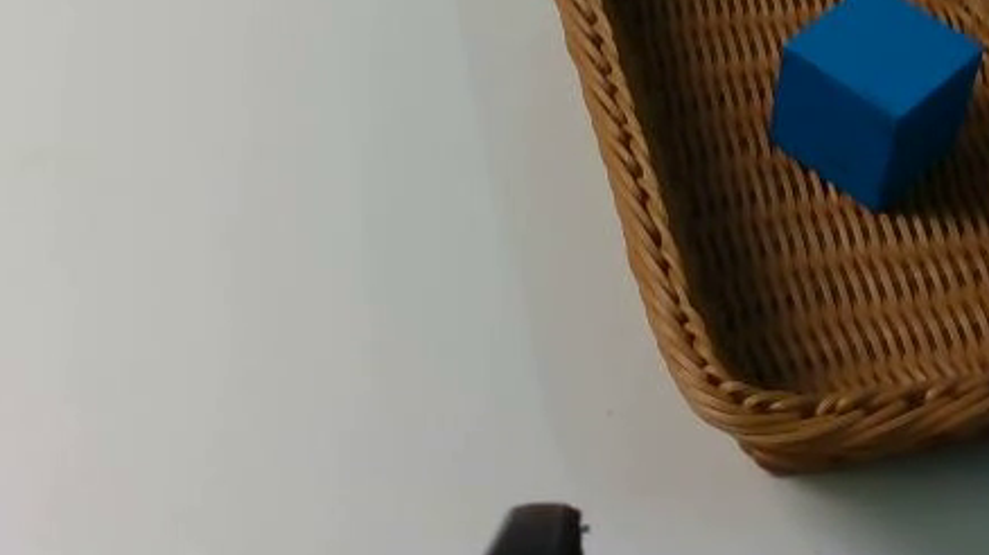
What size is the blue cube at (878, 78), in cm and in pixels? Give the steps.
Real span ~ 6.9 cm
Endpoints: (820, 174), (922, 7)
Span in pixels = sqrt((922 - 820)**2 + (174 - 7)**2) = 196 px
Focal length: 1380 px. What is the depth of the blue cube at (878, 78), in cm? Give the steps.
Distance = focal length * real span / span in pixels = 1380 * 6.9 / 196 = 48.6 cm
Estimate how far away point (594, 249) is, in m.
0.496
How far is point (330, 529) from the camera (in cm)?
42.4
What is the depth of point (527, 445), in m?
0.445
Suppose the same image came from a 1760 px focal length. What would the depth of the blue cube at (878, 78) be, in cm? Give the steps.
Distance = focal length * real span / span in pixels = 1760 * 6.9 / 196 = 62.0 cm
